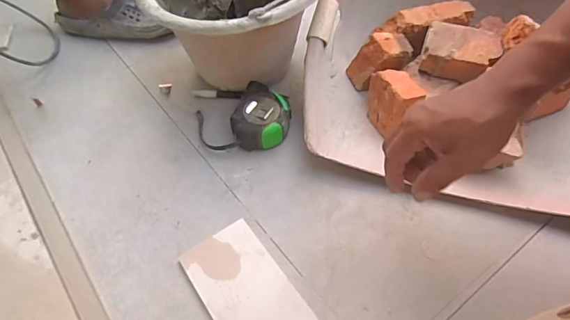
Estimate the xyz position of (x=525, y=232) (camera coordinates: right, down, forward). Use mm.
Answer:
(284, 86, 483)

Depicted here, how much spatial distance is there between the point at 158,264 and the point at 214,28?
28.7 centimetres

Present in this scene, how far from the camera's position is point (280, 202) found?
20.82 inches

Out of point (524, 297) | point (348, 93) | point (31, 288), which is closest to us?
point (31, 288)

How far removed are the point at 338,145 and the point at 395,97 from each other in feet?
0.308

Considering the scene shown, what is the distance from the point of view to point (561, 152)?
1.772 feet

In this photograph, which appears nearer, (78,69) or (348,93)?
(348,93)

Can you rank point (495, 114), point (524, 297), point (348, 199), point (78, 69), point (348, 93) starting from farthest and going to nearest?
point (78, 69) > point (348, 93) > point (348, 199) > point (524, 297) > point (495, 114)

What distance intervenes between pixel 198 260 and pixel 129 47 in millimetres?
439

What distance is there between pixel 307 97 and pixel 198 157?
0.568ft

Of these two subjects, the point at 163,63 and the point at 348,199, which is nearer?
the point at 348,199

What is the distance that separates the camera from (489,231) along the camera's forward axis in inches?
19.23

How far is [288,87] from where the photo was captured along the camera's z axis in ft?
2.109

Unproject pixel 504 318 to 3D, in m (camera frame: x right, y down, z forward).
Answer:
(0.230, 0.166, 0.428)

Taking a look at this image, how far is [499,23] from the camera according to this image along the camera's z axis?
639 mm

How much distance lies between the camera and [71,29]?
0.736 meters

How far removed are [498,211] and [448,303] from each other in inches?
5.38

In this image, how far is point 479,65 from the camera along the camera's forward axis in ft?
1.814

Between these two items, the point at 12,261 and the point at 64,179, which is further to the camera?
the point at 64,179

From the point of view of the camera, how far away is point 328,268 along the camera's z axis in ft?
1.529

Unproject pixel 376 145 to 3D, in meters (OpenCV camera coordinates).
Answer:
(0.125, -0.020, 0.559)

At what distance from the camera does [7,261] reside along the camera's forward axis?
1.246ft

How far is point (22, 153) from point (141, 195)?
195 mm
